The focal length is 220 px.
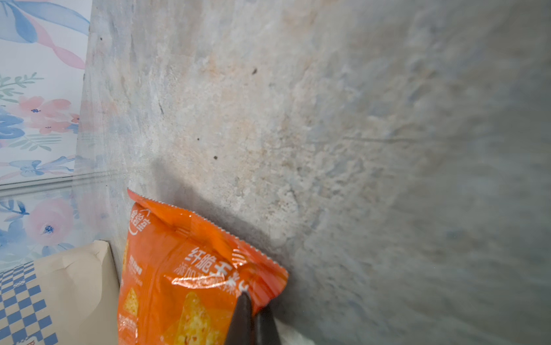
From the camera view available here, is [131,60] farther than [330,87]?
Yes

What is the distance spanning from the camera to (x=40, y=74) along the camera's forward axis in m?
0.31

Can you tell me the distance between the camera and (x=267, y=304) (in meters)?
0.08

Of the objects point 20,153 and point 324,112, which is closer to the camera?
point 324,112

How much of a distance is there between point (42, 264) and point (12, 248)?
0.53 metres

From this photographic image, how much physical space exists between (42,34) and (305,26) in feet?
1.28

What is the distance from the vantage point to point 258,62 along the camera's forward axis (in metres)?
0.08

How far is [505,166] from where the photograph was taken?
4.7 cm

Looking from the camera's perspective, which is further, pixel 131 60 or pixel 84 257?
pixel 84 257

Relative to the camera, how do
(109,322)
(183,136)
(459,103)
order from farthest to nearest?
(109,322) → (183,136) → (459,103)

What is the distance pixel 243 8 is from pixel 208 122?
0.155 ft

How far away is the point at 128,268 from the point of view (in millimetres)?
121

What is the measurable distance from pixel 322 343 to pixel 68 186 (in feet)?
3.22

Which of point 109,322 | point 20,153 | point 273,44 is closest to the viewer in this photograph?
point 273,44

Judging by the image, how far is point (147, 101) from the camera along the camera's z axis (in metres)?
0.15

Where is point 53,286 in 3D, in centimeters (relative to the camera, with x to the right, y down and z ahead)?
(-31.6, 15.1, 27.3)

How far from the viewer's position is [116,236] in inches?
11.52

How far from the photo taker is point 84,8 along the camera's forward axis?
25.5cm

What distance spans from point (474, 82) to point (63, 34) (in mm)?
425

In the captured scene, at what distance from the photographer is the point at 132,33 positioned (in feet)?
0.51

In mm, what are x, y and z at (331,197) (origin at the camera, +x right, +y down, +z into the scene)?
(17, 7, 71)

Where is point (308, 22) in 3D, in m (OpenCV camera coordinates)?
(0.009, -0.041, 0.068)

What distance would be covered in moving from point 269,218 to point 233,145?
1.35 inches
